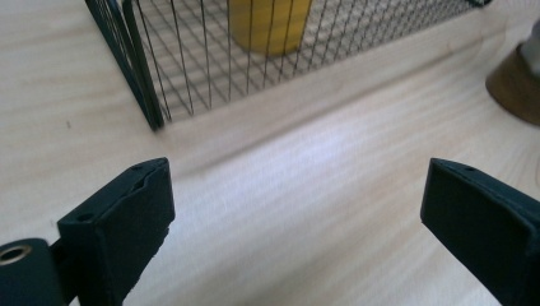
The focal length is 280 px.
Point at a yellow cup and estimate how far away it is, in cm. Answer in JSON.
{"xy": [269, 36], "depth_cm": 18.7}
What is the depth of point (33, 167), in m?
0.143
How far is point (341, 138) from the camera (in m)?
0.177
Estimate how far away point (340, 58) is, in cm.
22.4
